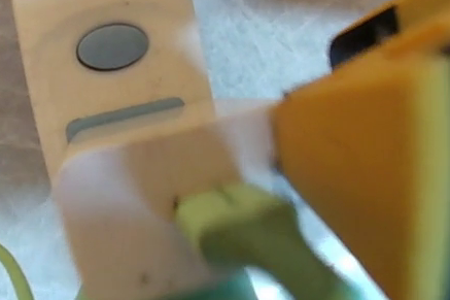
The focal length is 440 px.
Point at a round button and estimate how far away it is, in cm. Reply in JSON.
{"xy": [114, 46], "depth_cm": 11.7}
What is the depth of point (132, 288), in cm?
7.0
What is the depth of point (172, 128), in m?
0.07
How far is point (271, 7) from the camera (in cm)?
15.1
